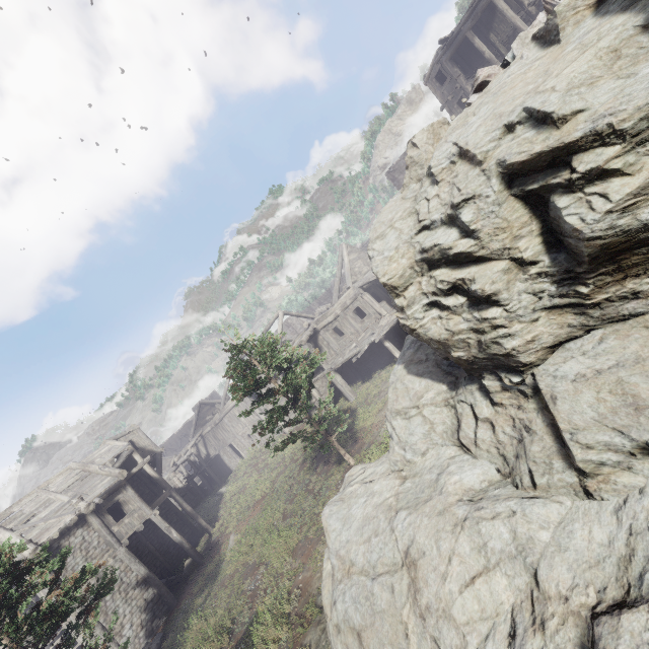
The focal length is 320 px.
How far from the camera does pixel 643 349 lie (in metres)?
4.14

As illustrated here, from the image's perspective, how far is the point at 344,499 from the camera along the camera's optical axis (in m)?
8.70

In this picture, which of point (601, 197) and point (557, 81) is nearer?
point (601, 197)

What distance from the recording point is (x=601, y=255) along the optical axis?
391cm

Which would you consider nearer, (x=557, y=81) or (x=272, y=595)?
(x=557, y=81)

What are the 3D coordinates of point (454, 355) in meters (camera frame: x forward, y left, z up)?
(6.14, -2.46, -0.58)

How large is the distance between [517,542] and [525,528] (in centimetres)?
21

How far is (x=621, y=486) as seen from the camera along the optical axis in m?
3.99

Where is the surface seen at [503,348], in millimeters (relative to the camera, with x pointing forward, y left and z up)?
(5242, -2891, -385)

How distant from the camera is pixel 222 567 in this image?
659 inches

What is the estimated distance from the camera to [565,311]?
474 cm

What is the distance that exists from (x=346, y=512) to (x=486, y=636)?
14.1ft

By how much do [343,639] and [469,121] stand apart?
32.7 ft

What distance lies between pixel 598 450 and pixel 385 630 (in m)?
4.71

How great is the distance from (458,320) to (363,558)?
5.35 meters

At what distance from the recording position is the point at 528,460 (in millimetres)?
5125

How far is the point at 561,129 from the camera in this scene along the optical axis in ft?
12.4

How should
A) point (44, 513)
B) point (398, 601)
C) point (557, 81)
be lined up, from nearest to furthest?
point (557, 81)
point (398, 601)
point (44, 513)

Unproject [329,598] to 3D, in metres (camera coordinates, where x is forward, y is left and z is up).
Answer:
(7.85, -0.11, -6.63)

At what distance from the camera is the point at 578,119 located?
3.61m

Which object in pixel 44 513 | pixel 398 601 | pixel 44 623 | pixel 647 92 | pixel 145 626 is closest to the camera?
pixel 647 92

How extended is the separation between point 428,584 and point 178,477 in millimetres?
41030

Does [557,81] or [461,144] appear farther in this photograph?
[461,144]
